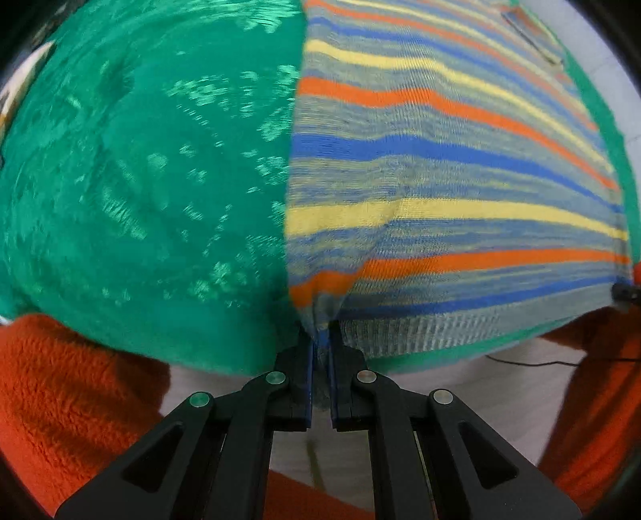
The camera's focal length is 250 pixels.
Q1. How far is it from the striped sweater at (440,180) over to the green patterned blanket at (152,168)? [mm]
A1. Just about 142 mm.

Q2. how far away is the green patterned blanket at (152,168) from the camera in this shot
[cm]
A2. Its depth is about 9.9 cm.

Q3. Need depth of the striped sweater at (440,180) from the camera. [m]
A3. The camera is 0.100 m from the striped sweater at (440,180).

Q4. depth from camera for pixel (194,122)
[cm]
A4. Around 10.1 cm.

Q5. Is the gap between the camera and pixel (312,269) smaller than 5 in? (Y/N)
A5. Y

